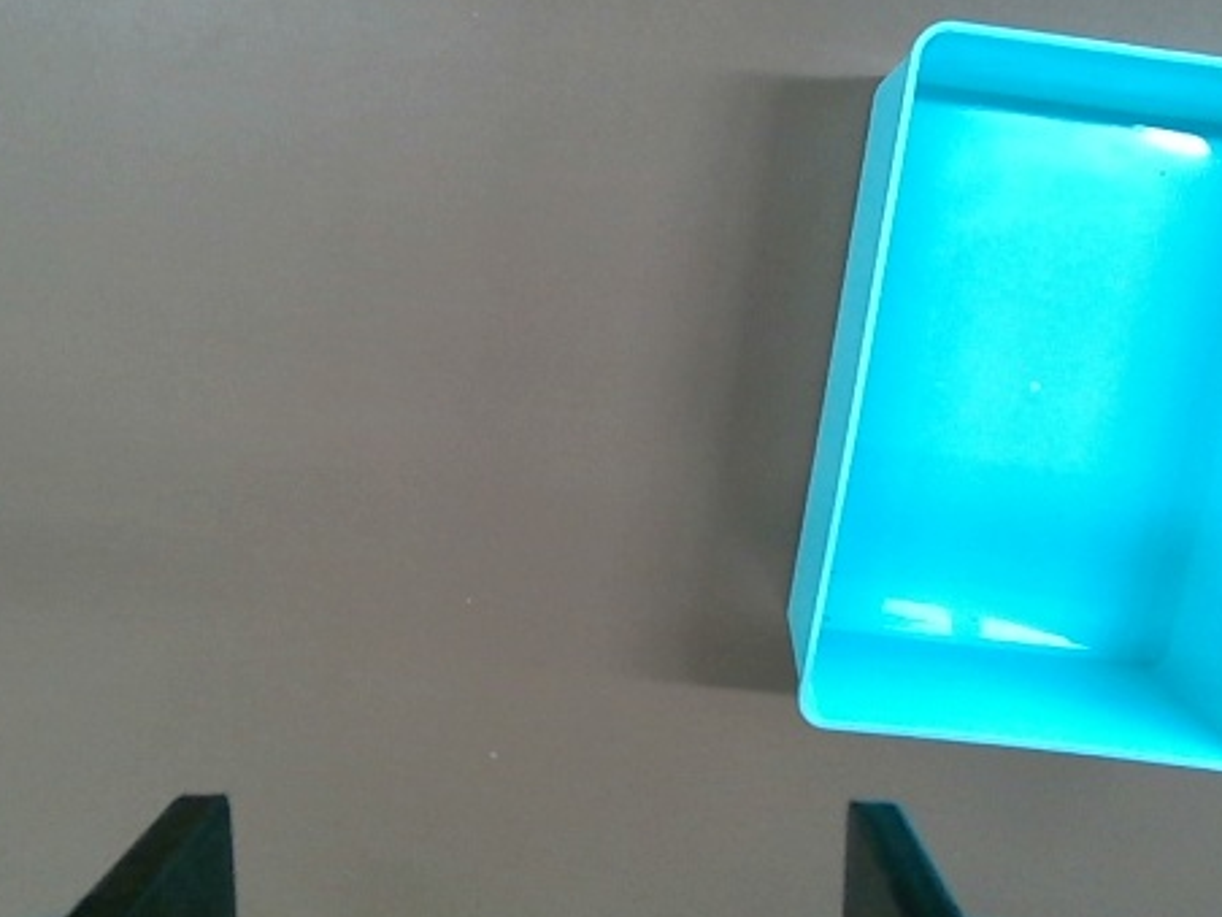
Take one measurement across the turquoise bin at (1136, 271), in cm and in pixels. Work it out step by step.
Real span ≈ 31.3 cm
Edge pixels: (1065, 751), (1182, 55)
Span in pixels = √((1182 - 1065)² + (751 - 55)²) = 706 px
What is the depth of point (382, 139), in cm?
53.5
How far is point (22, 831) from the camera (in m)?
0.623
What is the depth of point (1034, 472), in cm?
57.0
